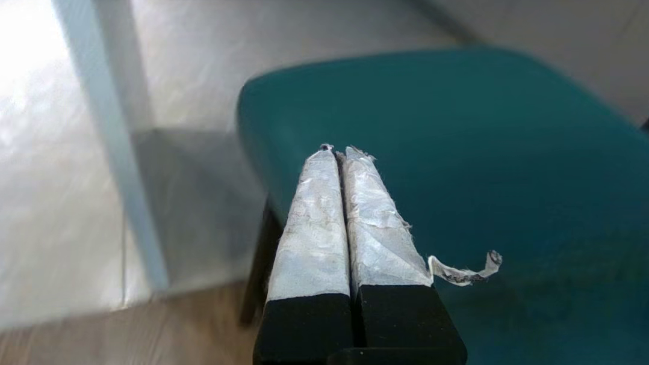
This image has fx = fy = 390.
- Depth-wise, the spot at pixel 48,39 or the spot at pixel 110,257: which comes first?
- The closer one is the spot at pixel 110,257.
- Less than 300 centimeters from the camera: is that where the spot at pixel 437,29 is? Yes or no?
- Yes
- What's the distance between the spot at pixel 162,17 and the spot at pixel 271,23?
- 51 centimeters
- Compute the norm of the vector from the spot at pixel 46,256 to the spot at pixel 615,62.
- Approximately 171 centimeters.
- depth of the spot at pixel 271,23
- 190 centimeters.
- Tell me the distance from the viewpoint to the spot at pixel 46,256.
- Around 86 centimeters.
